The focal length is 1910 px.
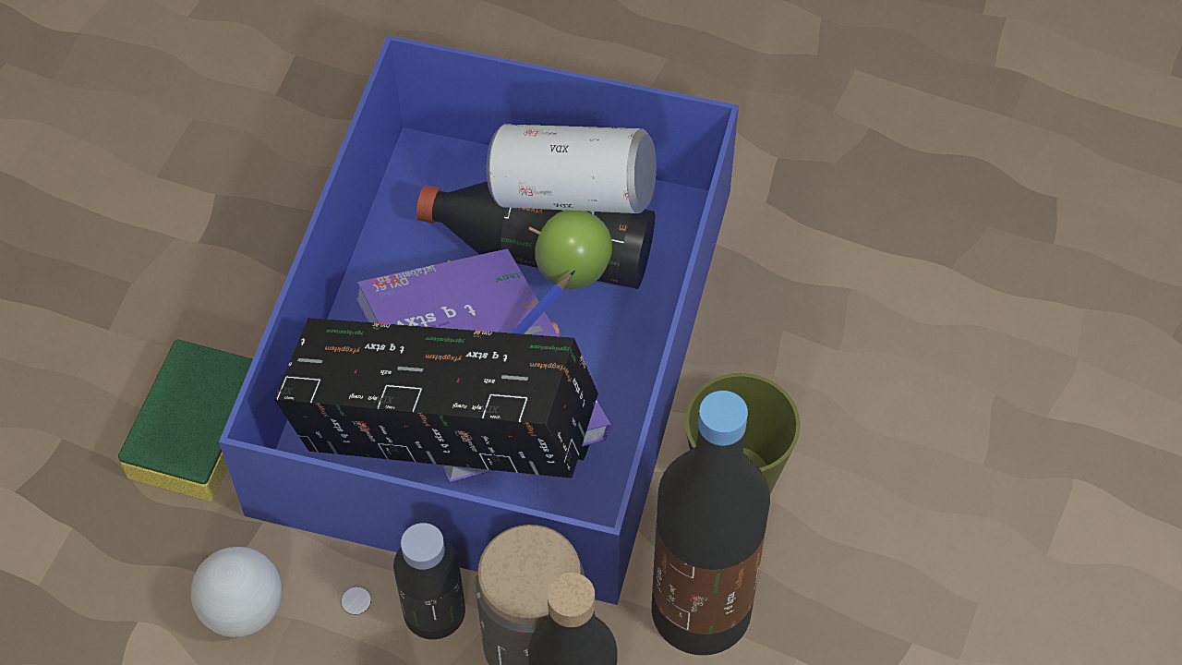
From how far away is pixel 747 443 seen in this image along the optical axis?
1510 millimetres

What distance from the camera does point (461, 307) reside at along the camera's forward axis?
4.935 ft

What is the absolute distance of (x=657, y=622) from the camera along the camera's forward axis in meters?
1.429

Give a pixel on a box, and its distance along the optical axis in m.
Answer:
(440, 395), 1.348 m

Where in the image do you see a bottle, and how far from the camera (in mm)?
(709, 534), 1262 mm

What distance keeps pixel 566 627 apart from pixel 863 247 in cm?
54.6

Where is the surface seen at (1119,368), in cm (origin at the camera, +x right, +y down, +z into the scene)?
(43.2, 3.0, 155.7)

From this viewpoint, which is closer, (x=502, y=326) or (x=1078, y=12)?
(x=502, y=326)

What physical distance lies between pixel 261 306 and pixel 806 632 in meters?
0.526

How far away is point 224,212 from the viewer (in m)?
1.643

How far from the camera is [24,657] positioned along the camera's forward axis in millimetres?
1427

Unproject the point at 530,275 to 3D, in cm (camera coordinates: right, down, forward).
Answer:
(-5.1, -4.8, 160.4)

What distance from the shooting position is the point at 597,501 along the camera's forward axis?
4.891 ft

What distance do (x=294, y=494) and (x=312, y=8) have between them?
0.540m

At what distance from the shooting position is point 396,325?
1.397 m

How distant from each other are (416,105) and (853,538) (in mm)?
534

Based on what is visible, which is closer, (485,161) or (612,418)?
(612,418)

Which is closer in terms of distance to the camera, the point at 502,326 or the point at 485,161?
the point at 502,326

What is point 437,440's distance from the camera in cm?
137.1
